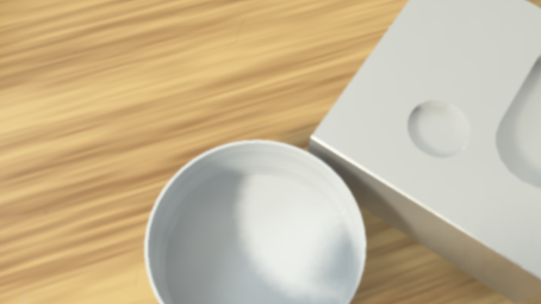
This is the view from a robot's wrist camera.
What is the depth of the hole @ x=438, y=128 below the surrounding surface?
approximately 0.6 centimeters
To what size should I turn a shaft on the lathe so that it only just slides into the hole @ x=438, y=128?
approximately 2.5 centimeters
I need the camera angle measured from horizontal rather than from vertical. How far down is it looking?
approximately 67 degrees
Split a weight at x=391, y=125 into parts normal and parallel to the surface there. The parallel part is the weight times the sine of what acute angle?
approximately 0 degrees
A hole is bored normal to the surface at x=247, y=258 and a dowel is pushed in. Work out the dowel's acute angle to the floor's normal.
approximately 0 degrees
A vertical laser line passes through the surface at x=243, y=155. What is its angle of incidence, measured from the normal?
approximately 89 degrees
